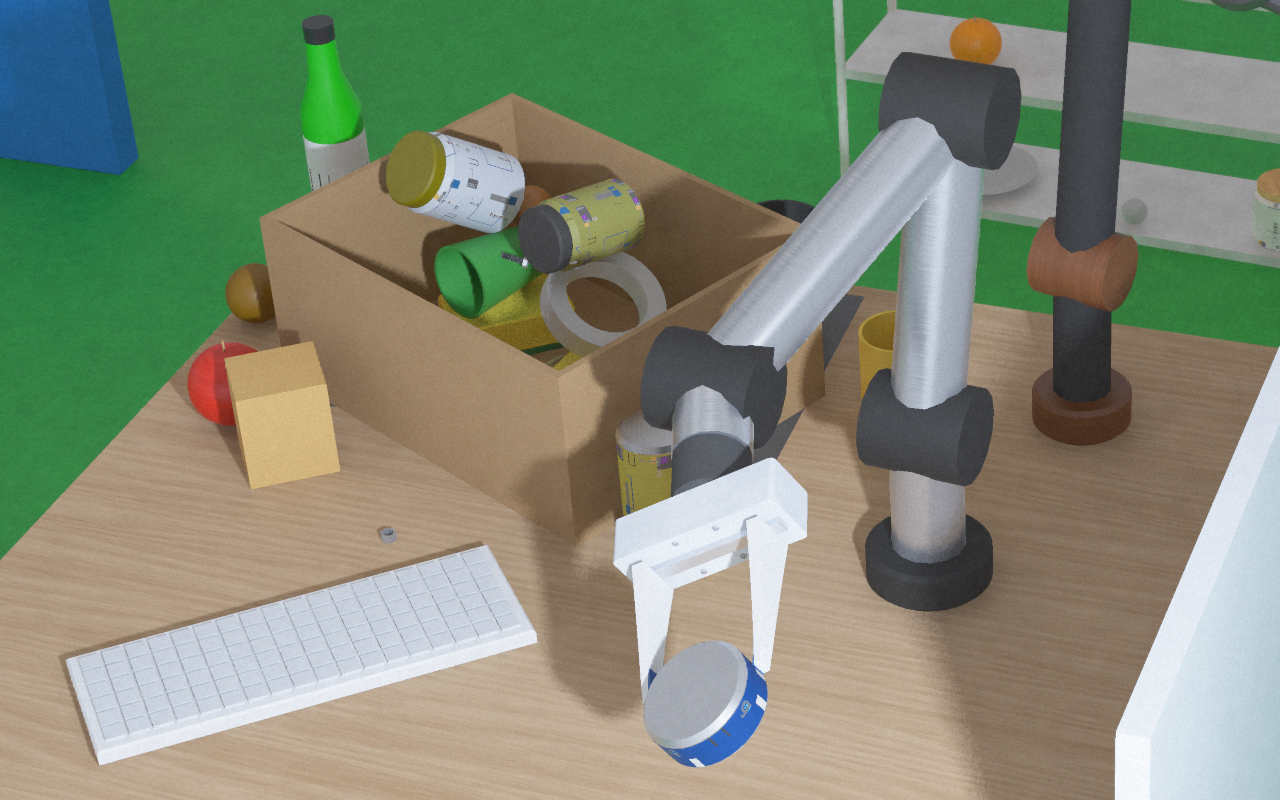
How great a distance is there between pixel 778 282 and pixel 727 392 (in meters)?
0.095

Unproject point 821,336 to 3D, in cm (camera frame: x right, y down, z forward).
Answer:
(15.9, -5.6, 267.2)

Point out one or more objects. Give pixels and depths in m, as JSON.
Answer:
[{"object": "box", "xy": [282, 414], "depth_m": 2.619}, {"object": "bottle", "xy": [329, 109], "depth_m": 2.911}]

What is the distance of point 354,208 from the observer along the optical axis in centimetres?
277.2

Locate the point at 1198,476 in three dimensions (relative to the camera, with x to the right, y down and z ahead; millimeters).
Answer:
(471, 64, 2563)

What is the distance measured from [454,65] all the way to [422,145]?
2.509 m

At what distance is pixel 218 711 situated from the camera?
2377mm

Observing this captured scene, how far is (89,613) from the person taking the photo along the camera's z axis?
2.520 m

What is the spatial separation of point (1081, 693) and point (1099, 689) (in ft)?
0.048

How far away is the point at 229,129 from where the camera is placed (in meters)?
5.062

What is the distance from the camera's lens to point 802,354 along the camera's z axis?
8.734 feet

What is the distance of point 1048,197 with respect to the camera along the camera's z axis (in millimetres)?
4642

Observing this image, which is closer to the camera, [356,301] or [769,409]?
[769,409]

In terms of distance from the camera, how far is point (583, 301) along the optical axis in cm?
286.5

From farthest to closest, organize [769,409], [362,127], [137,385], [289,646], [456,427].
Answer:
[137,385], [362,127], [456,427], [289,646], [769,409]

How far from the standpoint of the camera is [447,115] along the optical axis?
16.553 feet

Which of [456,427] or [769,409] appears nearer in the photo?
[769,409]

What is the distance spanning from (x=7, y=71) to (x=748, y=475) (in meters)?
3.035
